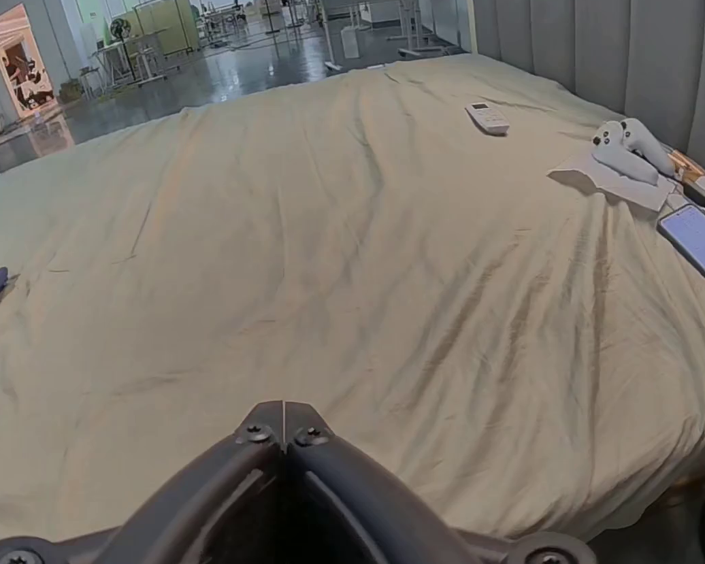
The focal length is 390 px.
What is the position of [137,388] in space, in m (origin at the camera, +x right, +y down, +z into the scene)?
(-0.185, 0.099, 0.297)

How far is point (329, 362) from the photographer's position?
1.019 feet

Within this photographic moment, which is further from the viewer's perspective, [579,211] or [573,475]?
[579,211]

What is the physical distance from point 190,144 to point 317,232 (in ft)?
1.58

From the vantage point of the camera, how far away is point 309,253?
417mm

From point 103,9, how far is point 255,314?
7.78 metres

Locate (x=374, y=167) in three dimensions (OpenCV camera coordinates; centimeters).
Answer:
(3.5, -16.6, 54.9)

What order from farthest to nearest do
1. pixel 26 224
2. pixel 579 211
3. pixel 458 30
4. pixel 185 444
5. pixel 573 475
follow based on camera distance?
pixel 458 30, pixel 26 224, pixel 579 211, pixel 185 444, pixel 573 475

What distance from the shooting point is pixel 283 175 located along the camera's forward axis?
0.56 metres

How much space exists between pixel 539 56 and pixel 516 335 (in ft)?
2.62

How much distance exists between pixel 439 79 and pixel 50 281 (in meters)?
0.92

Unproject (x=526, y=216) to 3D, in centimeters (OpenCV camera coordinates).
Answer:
(20.5, -7.2, 42.3)

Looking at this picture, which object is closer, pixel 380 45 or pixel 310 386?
pixel 310 386

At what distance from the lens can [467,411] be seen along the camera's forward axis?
26.4cm

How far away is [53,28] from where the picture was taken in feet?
13.73

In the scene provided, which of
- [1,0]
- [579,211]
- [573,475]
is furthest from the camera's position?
[1,0]

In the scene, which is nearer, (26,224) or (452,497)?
(452,497)

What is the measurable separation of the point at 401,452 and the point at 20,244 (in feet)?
2.29

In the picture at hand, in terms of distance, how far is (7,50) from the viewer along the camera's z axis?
4.11 metres

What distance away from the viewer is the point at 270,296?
14.72 inches

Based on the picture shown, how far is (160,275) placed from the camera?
41.3cm

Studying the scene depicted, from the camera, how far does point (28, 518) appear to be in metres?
0.20

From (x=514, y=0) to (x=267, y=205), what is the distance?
2.744ft
